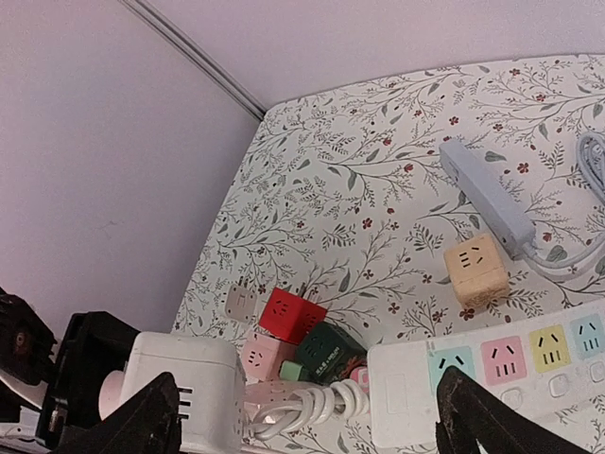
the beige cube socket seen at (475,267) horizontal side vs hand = right
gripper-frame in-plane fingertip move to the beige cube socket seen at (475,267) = 17cm to the right / 7cm down
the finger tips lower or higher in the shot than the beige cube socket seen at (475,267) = lower
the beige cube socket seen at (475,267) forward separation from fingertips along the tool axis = 18cm
